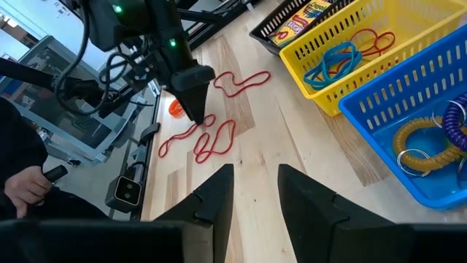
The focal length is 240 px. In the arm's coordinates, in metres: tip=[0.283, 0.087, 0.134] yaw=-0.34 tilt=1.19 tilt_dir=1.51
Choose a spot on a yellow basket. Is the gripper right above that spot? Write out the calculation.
Yellow basket: at (420, 20)
Where the gripper would land: (346, 254)
Error right in the picture ≈ 0.151 m
Error up in the picture ≈ 0.204 m
Picture right, in the arm's axes = (cos(yaw), sin(yaw)) = (cos(-0.34), sin(-0.34)) = (0.943, -0.333)
Picture up, in the arm's axes = (-sin(yaw), cos(yaw)) = (0.333, 0.943)
Move = error right · picture right + error up · picture up = 0.151 · (0.943, -0.333) + 0.204 · (0.333, 0.943) = (0.210, 0.142) m
Goal = tip + move = (0.283, 0.087) + (0.210, 0.142) = (0.493, 0.229) m
Length of the move = √(0.210² + 0.142²) = 0.254 m
Lined up (within 0.02 m)? 0.254 ≥ 0.02, so no
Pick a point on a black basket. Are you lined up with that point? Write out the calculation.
Black basket: at (281, 14)
Where the gripper would land: (346, 254)
Error right in the picture ≈ 0.018 m, ignoring height (the point only appears left of the landing spot because of the viewpoint)
Error up in the picture ≈ 0.367 m
Picture right, in the arm's axes = (cos(yaw), sin(yaw)) = (cos(-0.34), sin(-0.34)) = (0.943, -0.333)
Picture up, in the arm's axes = (-sin(yaw), cos(yaw)) = (0.333, 0.943)
Move = error right · picture right + error up · picture up = 0.018 · (0.943, -0.333) + 0.367 · (0.333, 0.943) = (0.139, 0.340) m
Goal = tip + move = (0.283, 0.087) + (0.139, 0.340) = (0.422, 0.427) m
Length of the move = √(0.139² + 0.340²) = 0.367 m
Lined up (within 0.02 m)? 0.367 ≥ 0.02, so no
